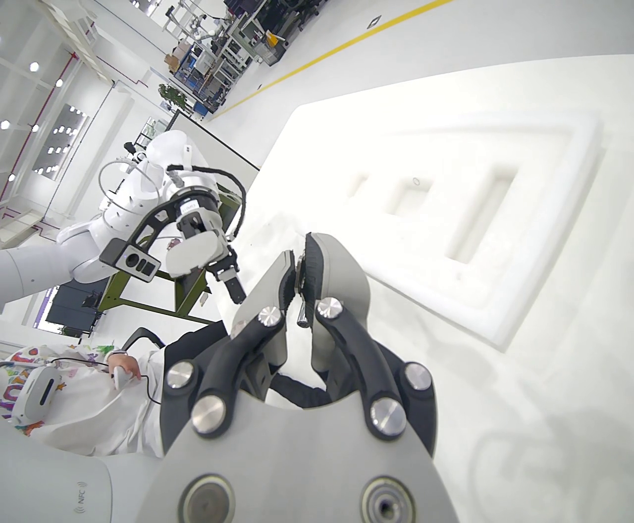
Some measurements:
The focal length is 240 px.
Q1. So how far away from us is the surface at (533, 122) in this picture?
A1. I'd say 0.205 meters.

Q2. Can you tell me whether the surface at (125, 40) or the surface at (112, 431) is closer to the camera?
A2. Pretty sure it's the surface at (112, 431).

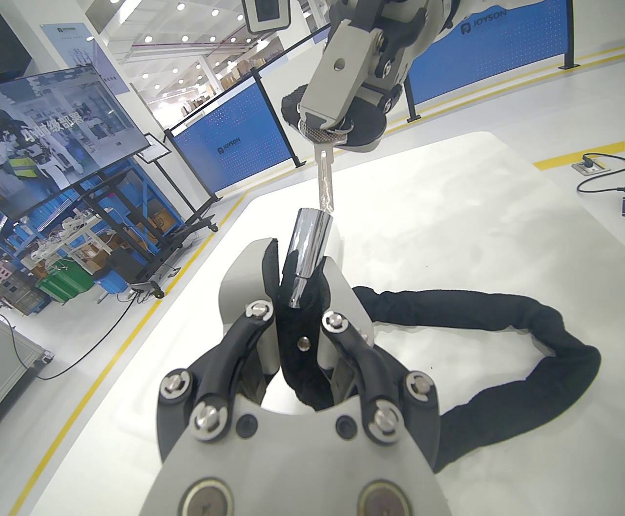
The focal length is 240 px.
Q3. So how far away from us is the surface at (74, 339) in this picture?
A3. I'd say 2.153 meters.

Q4. Can you tell me whether the surface at (55, 205) or the surface at (551, 208) is closer to the camera?
A4. Pretty sure it's the surface at (551, 208).

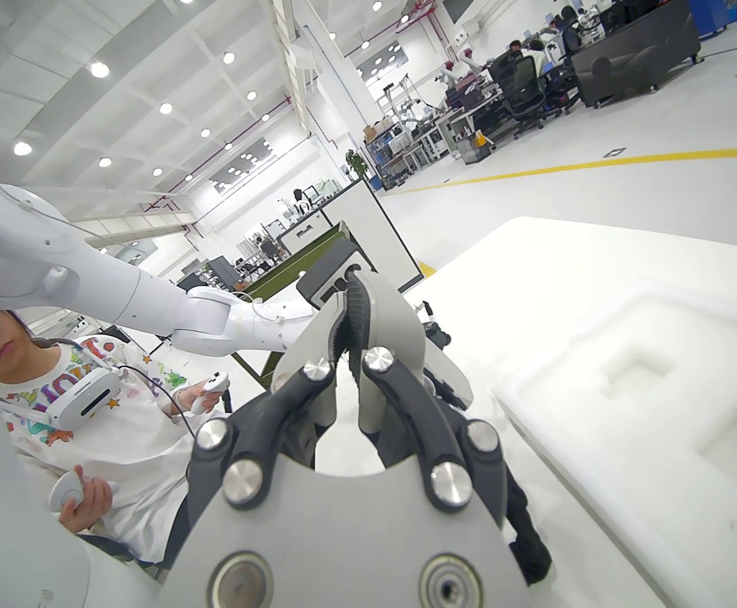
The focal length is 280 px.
Q5. So how far away from us is the foam tray at pixel (577, 369) in this picture?
A5. I'd say 0.257 meters.

Q6. Can you tell me whether the surface at (105, 115) or the surface at (635, 111) is closer to the camera?
A6. Pretty sure it's the surface at (635, 111).

